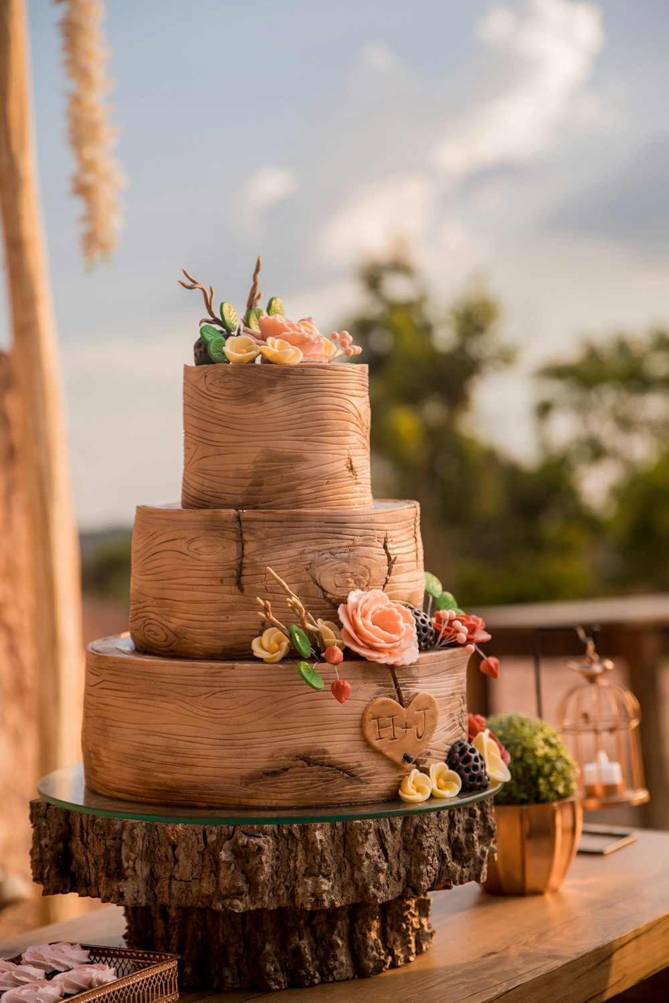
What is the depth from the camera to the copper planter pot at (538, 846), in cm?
256.6
